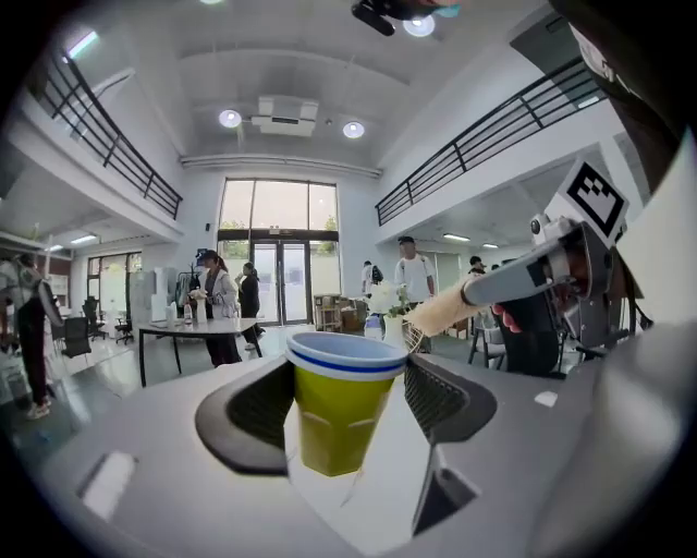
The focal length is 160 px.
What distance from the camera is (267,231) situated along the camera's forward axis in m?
4.199

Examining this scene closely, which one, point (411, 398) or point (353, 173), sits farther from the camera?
point (353, 173)

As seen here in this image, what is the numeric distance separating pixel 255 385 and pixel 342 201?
5.237m

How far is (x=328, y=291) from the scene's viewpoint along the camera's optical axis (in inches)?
184.06

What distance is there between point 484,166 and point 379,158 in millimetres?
3489

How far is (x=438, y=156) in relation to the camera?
2762 mm

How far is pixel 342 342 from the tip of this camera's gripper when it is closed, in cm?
1.7

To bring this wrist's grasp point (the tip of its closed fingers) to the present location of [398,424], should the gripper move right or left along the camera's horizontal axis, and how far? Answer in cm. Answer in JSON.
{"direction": "right", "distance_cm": 9.7}

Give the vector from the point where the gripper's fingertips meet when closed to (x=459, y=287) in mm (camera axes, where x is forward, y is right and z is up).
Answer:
(33, 102, 42)

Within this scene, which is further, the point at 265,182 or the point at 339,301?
the point at 265,182

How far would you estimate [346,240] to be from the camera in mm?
4684

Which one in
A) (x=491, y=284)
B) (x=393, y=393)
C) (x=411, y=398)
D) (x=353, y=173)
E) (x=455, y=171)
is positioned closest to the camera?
(x=411, y=398)

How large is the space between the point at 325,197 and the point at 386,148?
2423mm

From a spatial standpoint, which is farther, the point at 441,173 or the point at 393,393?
the point at 441,173

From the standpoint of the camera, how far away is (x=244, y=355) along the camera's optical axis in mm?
2219

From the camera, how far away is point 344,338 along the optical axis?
4.87 inches

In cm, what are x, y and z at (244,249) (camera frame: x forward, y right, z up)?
(398.5, -276.1, 72.7)

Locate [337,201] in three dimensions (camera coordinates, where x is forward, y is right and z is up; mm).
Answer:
(4839, -312, 2329)

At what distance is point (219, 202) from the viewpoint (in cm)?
353.5

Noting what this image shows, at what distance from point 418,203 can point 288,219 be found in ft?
11.402

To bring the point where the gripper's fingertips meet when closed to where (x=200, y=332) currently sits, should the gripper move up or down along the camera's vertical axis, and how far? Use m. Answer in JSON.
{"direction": "down", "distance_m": 0.394}

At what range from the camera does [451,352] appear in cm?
209.9

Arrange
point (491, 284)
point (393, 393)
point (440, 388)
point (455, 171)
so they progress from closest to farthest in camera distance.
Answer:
point (440, 388) → point (491, 284) → point (393, 393) → point (455, 171)

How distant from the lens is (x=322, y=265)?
15.467 ft

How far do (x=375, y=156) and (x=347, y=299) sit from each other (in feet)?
15.232

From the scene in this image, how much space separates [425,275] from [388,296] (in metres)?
1.844

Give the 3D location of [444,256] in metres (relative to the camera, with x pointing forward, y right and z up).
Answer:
(5.382, 3.508, 0.696)
